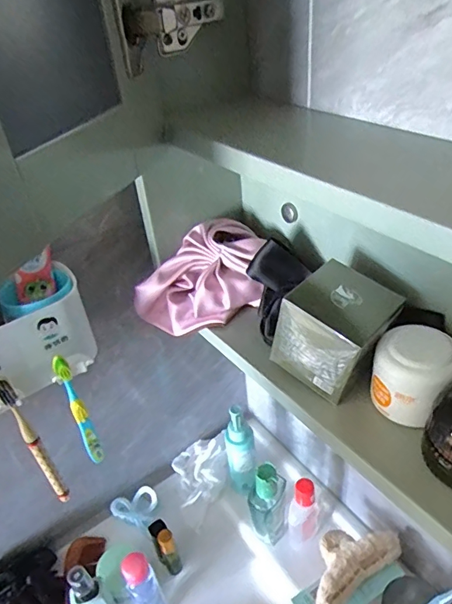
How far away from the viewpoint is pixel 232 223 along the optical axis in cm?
47.8

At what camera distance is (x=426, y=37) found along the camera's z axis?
0.975 ft

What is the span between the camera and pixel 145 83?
1.202 ft

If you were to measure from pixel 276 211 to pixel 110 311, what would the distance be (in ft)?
0.709

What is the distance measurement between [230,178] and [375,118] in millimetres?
255

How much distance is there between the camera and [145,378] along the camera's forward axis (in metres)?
0.600

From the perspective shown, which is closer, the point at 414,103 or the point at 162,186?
the point at 414,103

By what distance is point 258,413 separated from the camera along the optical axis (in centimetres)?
73.1

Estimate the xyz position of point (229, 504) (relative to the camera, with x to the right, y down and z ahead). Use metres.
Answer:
(0.005, 0.287, 0.653)

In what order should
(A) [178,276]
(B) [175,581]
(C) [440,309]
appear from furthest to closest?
(B) [175,581] → (A) [178,276] → (C) [440,309]

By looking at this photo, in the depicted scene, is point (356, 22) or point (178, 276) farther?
point (178, 276)

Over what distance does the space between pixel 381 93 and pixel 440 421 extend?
0.770 ft

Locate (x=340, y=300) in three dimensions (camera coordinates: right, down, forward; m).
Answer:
(0.084, -0.001, 0.340)

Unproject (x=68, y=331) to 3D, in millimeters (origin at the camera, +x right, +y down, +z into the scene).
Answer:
(-143, 27, 426)

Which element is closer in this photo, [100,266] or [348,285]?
[348,285]

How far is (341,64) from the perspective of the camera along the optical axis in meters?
0.360

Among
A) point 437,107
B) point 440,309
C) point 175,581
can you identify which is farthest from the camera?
point 175,581

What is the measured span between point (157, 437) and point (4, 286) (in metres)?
0.336

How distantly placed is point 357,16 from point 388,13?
1.06 inches

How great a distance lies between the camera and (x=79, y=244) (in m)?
0.475

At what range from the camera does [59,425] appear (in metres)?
0.553

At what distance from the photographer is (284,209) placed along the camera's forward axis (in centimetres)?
44.5

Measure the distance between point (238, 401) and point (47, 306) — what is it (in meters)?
0.413
